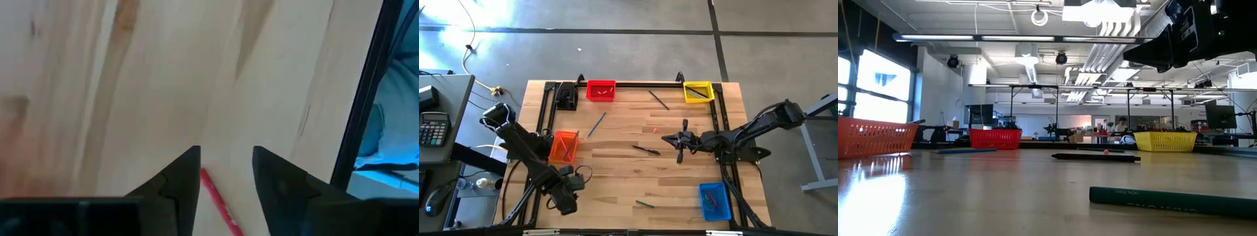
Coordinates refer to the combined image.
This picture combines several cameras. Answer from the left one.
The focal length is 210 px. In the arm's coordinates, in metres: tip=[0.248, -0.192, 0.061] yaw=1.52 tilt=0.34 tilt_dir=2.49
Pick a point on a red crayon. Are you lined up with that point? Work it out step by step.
Red crayon: pixel (216, 203)
Going straight down, the gripper lands at: (205, 135)
Error right in the image ≈ 0.010 m
Error up in the image ≈ -0.065 m
Image right, in the arm's axes = (cos(yaw), sin(yaw)) = (cos(1.52), sin(1.52)) = (0.051, 0.999)
Image up, in the arm's axes = (-sin(yaw), cos(yaw)) = (-0.999, 0.051)
Move = error right × image right + error up × image up = 0.010 × (0.051, 0.999) + (-0.065) × (-0.999, 0.051) = (0.065, 0.007) m
Goal = tip + move = (0.248, -0.192) + (0.065, 0.007) = (0.313, -0.185) m
Length of the move = √(0.065² + 0.007²) = 0.065 m
Lined up (within 0.02 m)? 0.065 ≥ 0.02, so no
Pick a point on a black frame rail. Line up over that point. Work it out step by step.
Black frame rail: pixel (366, 98)
Going straight down, the gripper lands at: (205, 135)
Error right in the image ≈ 0.165 m
Error up in the image ≈ 0.032 m
Image right, in the arm's axes = (cos(yaw), sin(yaw)) = (cos(1.52), sin(1.52)) = (0.051, 0.999)
Image up, in the arm's axes = (-sin(yaw), cos(yaw)) = (-0.999, 0.051)
Move = error right × image right + error up × image up = 0.165 × (0.051, 0.999) + 0.032 × (-0.999, 0.051) = (-0.024, 0.166) m
Goal = tip + move = (0.248, -0.192) + (-0.024, 0.166) = (0.224, -0.026) m
Length of the move = √((-0.024)² + 0.166²) = 0.168 m
Lined up to begin with (within 0.02 m)? 0.168 ≥ 0.02, so no
